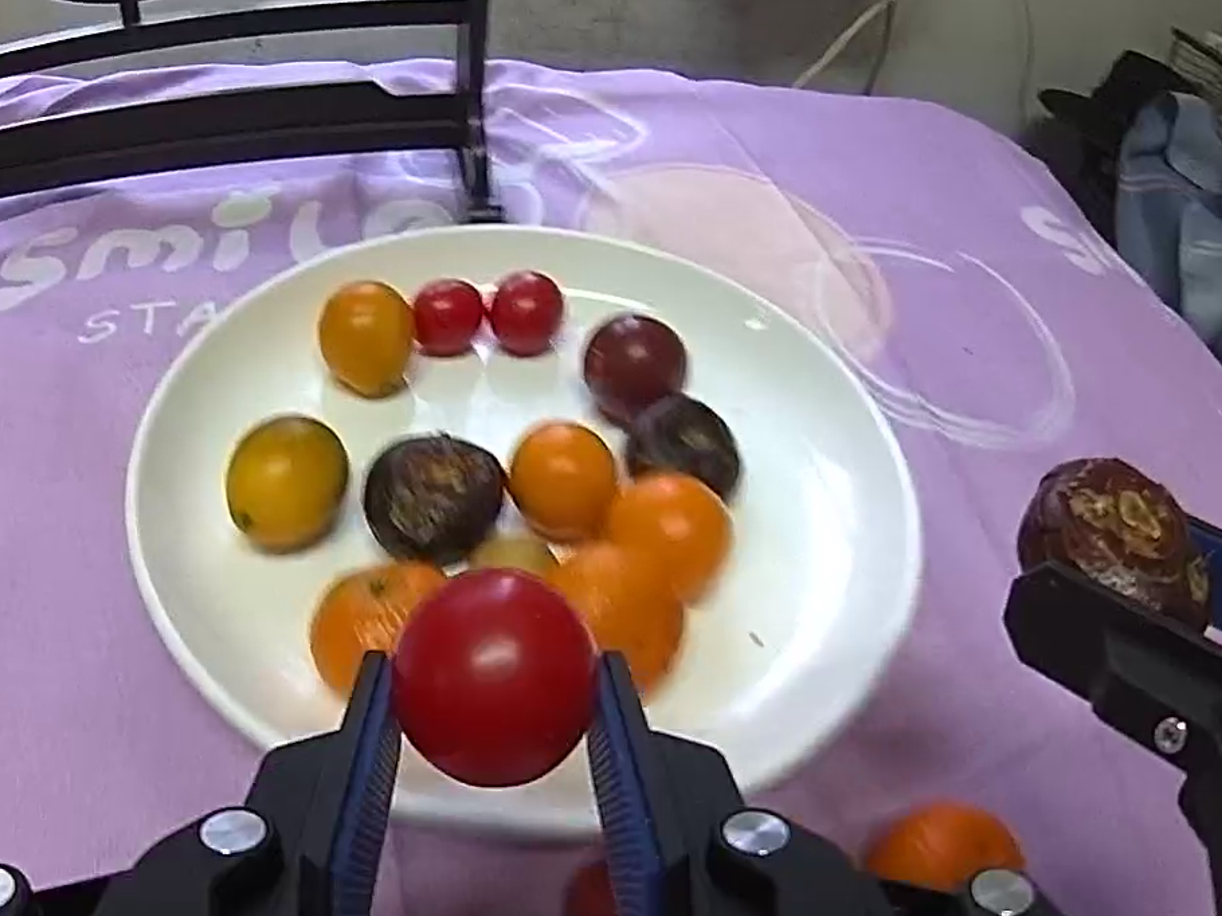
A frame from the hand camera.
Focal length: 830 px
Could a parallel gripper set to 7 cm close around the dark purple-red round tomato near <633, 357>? Yes.
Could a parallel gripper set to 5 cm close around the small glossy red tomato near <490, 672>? Yes.
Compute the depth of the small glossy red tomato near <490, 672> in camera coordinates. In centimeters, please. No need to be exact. 11
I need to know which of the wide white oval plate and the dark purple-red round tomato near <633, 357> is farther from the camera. dark purple-red round tomato
